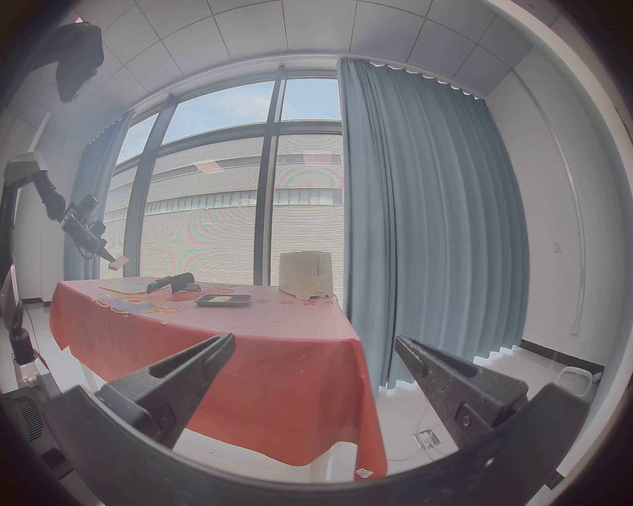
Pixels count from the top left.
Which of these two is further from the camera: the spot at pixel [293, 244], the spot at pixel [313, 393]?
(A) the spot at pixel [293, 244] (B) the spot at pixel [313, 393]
A
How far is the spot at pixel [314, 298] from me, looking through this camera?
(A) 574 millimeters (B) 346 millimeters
A
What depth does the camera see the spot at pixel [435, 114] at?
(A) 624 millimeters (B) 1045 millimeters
B
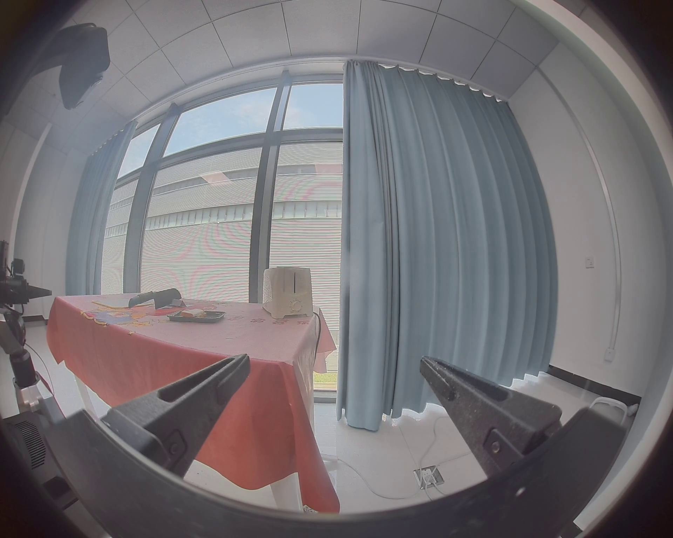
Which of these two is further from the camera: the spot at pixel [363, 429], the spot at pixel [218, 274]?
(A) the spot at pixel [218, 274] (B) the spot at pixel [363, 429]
A
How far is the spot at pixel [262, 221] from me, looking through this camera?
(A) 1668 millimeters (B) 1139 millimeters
B
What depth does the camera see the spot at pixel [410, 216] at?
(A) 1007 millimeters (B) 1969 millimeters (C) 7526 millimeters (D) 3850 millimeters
A
